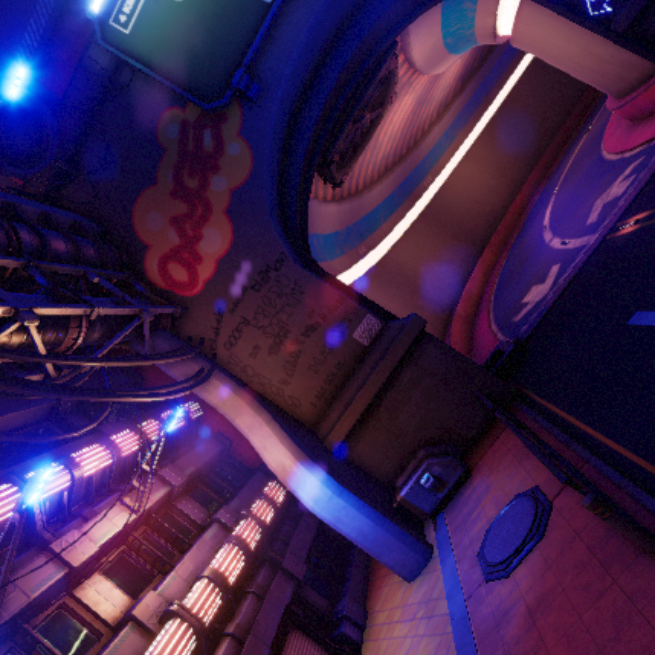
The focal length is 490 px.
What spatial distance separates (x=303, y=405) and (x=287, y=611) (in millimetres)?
6656

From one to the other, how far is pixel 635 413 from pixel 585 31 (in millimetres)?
19276

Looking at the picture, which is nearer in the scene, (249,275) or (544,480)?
(544,480)

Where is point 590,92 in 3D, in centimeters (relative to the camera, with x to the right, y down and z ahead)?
(2584, -2323, 5471)

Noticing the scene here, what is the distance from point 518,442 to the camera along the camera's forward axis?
13.1 meters

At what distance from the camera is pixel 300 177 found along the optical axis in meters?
19.6

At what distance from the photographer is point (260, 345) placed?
1736 centimetres

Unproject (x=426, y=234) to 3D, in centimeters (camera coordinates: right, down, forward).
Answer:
(808, -765, 4335)

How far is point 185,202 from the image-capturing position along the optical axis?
1757cm

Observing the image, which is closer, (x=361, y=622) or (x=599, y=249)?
(x=361, y=622)

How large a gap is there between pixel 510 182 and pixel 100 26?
4256 cm

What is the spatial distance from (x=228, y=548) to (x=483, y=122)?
52.7 meters

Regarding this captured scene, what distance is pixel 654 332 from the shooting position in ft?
36.7

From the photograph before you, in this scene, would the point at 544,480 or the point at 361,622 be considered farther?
the point at 361,622

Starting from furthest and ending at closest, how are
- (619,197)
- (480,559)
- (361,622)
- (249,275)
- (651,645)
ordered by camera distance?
1. (619,197)
2. (249,275)
3. (361,622)
4. (480,559)
5. (651,645)

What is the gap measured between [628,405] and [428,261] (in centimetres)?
3087

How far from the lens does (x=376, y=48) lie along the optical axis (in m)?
21.2

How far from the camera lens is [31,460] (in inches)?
456

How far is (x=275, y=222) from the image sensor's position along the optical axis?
17.7 meters

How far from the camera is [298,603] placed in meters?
13.8

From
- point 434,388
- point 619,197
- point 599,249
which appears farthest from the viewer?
point 619,197

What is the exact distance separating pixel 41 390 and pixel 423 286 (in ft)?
101

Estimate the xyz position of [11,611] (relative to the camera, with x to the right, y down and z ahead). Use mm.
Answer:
(-5714, 5138, 7838)
